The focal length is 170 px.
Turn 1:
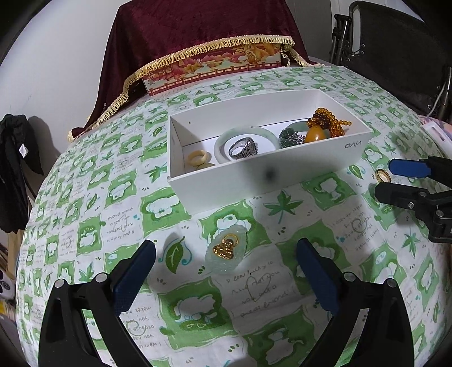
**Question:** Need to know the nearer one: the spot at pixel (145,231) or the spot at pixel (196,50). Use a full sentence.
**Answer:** In the depth comparison of the spot at pixel (145,231) and the spot at pixel (196,50), the closer one is the spot at pixel (145,231).

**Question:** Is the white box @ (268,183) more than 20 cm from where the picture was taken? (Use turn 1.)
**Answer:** No.

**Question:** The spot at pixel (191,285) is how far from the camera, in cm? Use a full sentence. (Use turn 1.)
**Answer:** The spot at pixel (191,285) is at a depth of 10.4 cm.

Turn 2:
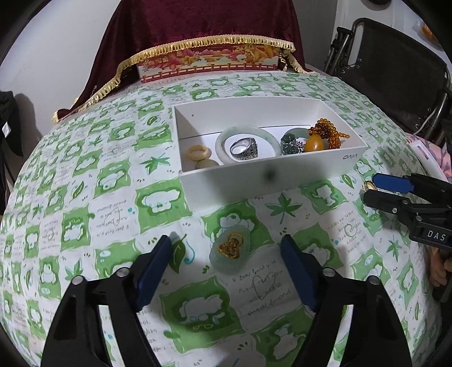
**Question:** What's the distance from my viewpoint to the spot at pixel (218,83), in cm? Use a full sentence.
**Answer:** The range from the camera to the spot at pixel (218,83) is 29.2 cm.

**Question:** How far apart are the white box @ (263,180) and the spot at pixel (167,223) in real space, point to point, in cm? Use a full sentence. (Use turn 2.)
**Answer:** The white box @ (263,180) and the spot at pixel (167,223) are 8.0 cm apart.

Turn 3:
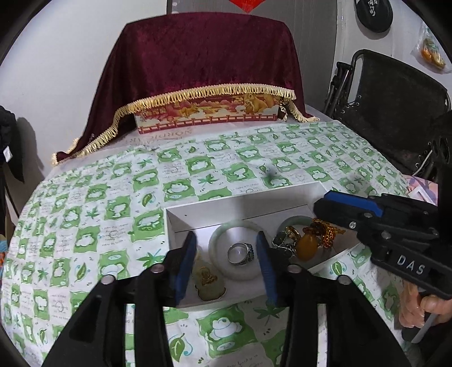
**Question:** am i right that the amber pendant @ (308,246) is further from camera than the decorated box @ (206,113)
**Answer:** No.

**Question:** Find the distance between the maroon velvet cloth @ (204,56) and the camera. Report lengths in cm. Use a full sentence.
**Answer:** Measured from the camera, the maroon velvet cloth @ (204,56) is 30.4 cm away.

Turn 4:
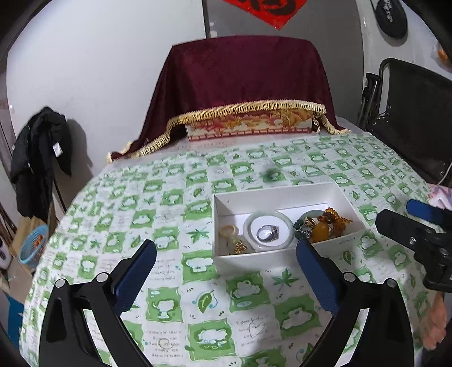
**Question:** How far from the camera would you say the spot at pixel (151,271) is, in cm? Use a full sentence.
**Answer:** From where the picture was taken, the spot at pixel (151,271) is about 18.8 cm away.

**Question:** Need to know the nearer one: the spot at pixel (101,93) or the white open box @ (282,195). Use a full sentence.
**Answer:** When the spot at pixel (101,93) and the white open box @ (282,195) are compared by distance to the camera, the closer is the white open box @ (282,195).

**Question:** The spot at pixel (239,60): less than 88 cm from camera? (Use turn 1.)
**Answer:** Yes.

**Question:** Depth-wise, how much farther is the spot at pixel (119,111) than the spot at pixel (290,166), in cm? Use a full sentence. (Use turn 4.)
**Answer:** The depth of the spot at pixel (119,111) minus the depth of the spot at pixel (290,166) comes out to 29.5 cm.

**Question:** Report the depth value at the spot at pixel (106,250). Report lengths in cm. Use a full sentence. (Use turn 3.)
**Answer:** Relative to the camera, the spot at pixel (106,250) sits at a depth of 16.0 cm.

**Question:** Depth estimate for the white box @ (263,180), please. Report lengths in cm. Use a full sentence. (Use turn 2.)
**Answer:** Measured from the camera, the white box @ (263,180) is 12.8 cm away.

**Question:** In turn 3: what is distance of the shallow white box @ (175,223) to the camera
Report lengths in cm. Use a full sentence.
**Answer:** The depth of the shallow white box @ (175,223) is 17.6 cm.

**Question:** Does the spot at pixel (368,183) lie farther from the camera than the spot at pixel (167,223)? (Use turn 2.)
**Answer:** Yes.

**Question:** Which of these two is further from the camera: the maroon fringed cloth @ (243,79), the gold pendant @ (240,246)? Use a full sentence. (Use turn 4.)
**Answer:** Of the maroon fringed cloth @ (243,79) and the gold pendant @ (240,246), the more distant from the viewpoint is the maroon fringed cloth.

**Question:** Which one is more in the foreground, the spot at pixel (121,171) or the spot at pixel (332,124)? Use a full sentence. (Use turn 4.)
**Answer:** Of the two, the spot at pixel (121,171) and the spot at pixel (332,124), the one nearest the camera is the spot at pixel (121,171).

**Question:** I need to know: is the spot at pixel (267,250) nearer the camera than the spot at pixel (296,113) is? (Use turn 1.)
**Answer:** Yes.

